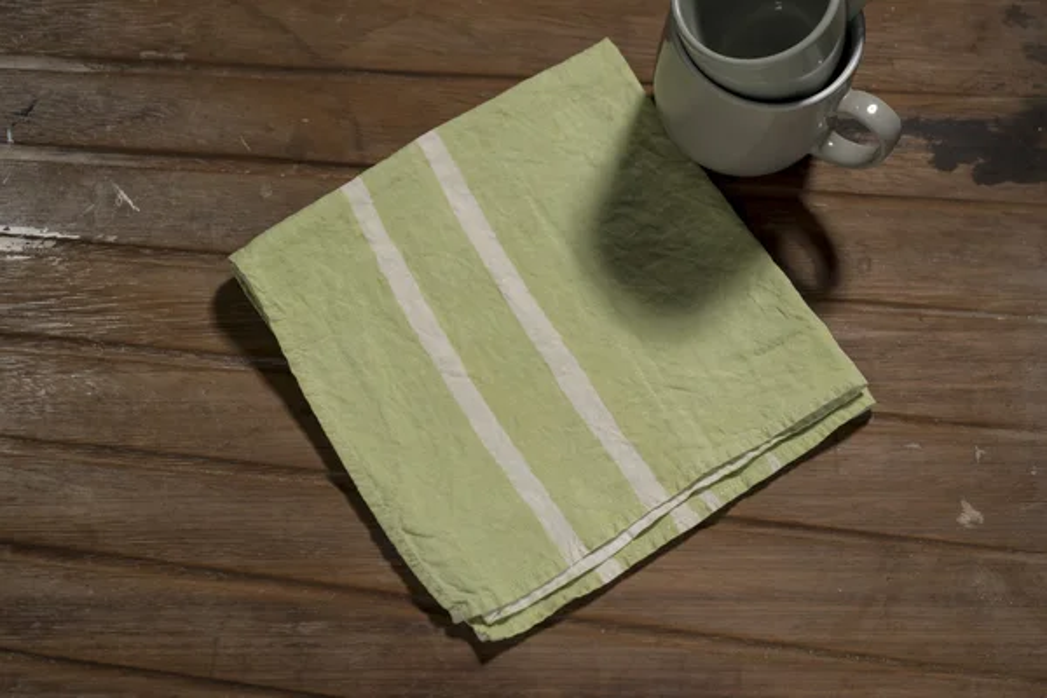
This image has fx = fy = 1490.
true distance the mug handle at (869,121) to the white ceramic mug at (768,123) ... 45 millimetres
Euclidean distance the spot at (847,468) to the spot at (114,220) ... 375 millimetres
the mug handle at (869,121) depth from viewpoint ... 646 millimetres
distance from camera to the folded cloth napkin at (547,346) ... 686 millimetres
camera range to the spot at (847,468) ... 688 millimetres
